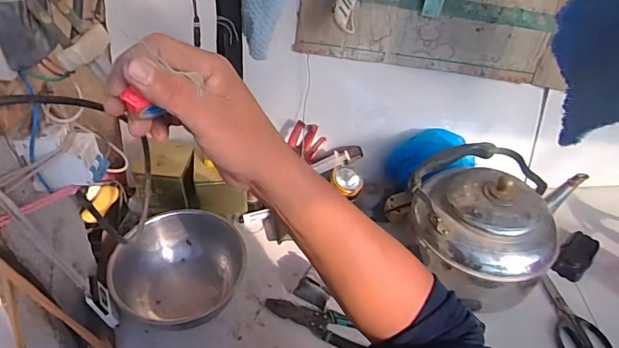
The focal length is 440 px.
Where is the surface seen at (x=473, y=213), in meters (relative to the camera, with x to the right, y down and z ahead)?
(0.236, 0.057, 0.639)

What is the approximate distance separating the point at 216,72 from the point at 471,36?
0.627 metres

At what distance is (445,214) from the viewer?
0.653m

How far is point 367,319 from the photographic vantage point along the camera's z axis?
1.295ft

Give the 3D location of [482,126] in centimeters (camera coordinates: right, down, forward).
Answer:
(38.8, -10.6, 99.5)

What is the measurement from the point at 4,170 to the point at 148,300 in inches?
13.44

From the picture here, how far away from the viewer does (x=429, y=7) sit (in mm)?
749

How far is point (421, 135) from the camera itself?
83.9 centimetres

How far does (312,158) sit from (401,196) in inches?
7.08

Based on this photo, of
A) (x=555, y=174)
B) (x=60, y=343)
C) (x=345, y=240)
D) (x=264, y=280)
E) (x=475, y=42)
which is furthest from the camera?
(x=555, y=174)

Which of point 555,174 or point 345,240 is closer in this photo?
point 345,240

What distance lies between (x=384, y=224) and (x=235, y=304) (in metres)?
0.325

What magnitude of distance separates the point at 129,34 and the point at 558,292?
2.831 ft

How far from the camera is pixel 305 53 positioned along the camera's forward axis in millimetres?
792

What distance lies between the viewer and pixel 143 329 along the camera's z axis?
0.670 metres

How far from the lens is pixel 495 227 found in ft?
2.083

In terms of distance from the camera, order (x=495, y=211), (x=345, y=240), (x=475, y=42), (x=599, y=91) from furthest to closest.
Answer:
(x=475, y=42), (x=495, y=211), (x=345, y=240), (x=599, y=91)

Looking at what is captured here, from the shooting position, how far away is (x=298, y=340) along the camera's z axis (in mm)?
668

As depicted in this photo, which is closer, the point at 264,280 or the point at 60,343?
the point at 60,343

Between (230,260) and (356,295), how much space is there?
387mm

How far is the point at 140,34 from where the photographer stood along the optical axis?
78.2 cm

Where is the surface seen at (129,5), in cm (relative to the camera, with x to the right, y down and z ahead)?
(-30.7, -28.7, 75.9)

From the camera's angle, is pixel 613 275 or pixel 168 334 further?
pixel 613 275
